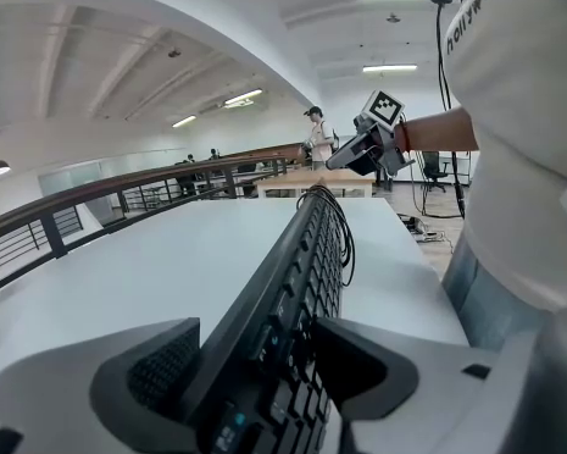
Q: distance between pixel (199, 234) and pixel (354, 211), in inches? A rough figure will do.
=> I'd say 19 in.
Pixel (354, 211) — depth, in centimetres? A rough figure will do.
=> Maybe 56 cm.
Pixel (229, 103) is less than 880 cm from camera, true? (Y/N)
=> Y
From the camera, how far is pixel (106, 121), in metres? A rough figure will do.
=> Its depth is about 3.66 m.
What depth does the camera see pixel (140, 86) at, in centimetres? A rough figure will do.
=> Roughly 297 cm from the viewpoint.
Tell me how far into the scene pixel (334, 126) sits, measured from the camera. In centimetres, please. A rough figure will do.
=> 485 cm, roughly.
